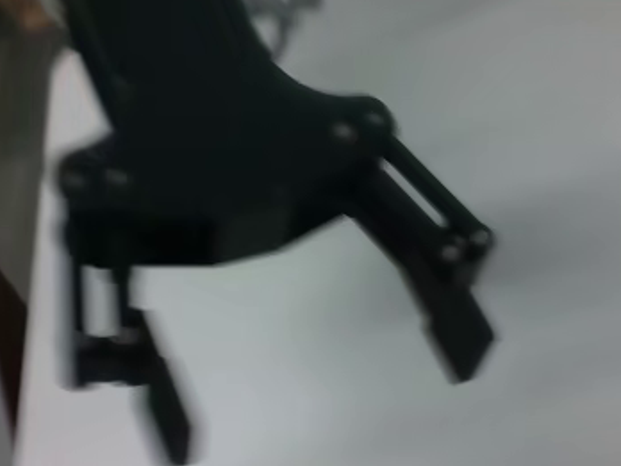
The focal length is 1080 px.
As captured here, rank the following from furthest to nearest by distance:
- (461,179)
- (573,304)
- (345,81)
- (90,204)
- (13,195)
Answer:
(13,195) → (345,81) → (461,179) → (573,304) → (90,204)

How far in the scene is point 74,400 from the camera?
18.09 inches

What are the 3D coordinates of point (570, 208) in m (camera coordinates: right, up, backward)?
(0.104, 0.010, -0.434)

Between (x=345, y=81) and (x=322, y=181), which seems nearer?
(x=322, y=181)

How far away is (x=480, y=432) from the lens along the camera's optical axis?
1.229 feet

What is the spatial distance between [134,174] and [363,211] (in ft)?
0.20

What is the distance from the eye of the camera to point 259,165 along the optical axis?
0.26 metres

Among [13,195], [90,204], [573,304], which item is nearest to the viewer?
[90,204]

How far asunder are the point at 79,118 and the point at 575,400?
35.6 centimetres

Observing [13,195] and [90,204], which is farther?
[13,195]

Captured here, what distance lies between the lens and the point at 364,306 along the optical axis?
437mm

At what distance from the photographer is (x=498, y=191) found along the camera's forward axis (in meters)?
0.46

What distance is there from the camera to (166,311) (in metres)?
0.48

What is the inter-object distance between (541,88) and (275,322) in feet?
0.54

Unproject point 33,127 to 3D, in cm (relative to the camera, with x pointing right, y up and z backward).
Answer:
(-54.6, 20.7, -214.1)

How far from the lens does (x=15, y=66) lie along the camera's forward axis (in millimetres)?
2342

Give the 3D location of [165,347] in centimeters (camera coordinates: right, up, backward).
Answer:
(-6.2, -4.9, -46.3)

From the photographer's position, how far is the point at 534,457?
0.36 m

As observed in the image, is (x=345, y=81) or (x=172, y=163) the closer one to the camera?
(x=172, y=163)

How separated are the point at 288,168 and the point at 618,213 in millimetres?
208

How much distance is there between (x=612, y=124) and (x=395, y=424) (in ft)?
0.54

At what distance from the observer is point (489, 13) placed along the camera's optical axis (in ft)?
1.80

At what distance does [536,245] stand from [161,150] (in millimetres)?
213
